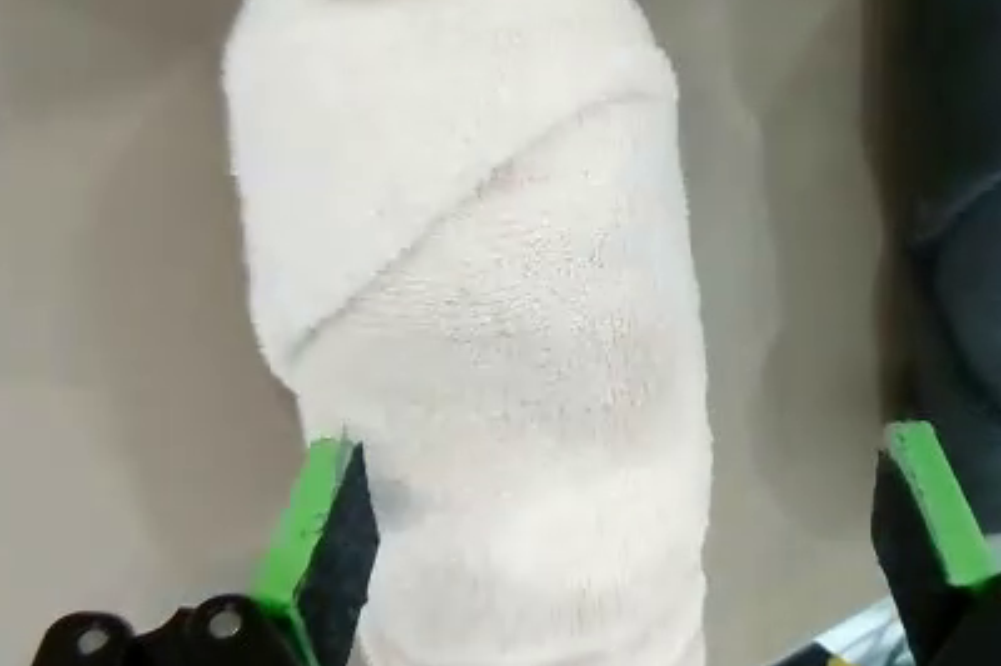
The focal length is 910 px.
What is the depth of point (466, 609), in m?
0.15
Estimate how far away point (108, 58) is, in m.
0.16
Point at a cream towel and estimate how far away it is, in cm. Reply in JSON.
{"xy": [474, 299], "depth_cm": 14.2}
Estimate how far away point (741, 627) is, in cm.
27.7
